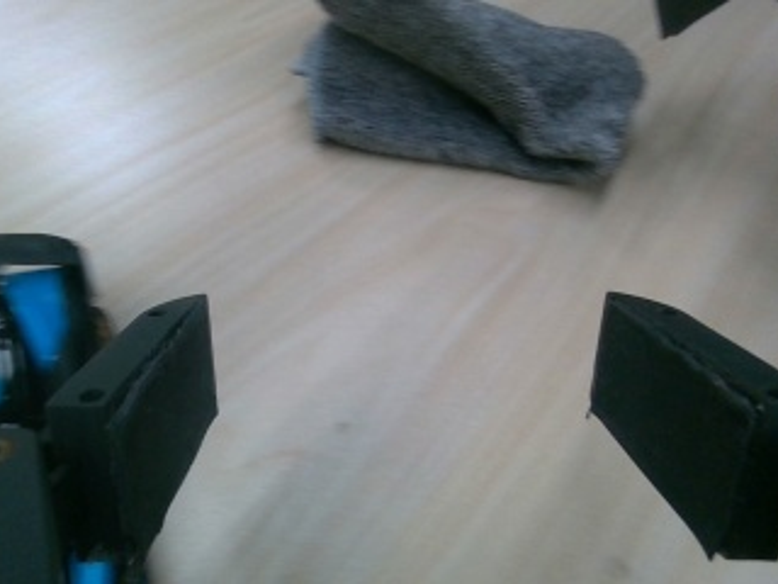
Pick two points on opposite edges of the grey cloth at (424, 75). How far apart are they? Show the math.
Real size ≈ 13.7 cm
Endpoints: (306, 56), (632, 111)
Size in pixels = √((632 - 306)² + (111 - 56)²) = 331 px
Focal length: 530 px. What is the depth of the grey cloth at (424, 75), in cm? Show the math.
Distance from the camera = focal length × real size / size in pixels = 530 × 13.7 / 331 = 21.9 cm
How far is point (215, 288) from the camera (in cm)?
18.5
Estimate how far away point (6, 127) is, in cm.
22.0
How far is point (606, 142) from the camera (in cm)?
21.0
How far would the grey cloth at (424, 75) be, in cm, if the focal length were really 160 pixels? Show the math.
Distance from the camera = focal length × real size / size in pixels = 160 × 13.7 / 331 = 6.6 cm
